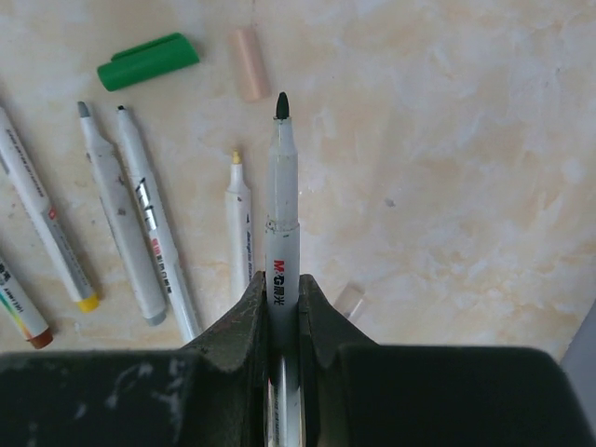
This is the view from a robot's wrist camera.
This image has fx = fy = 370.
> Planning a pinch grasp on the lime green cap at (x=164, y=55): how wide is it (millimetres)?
14 millimetres
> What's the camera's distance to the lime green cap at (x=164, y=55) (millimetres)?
154 millimetres
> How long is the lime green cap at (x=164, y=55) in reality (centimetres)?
4.1 centimetres
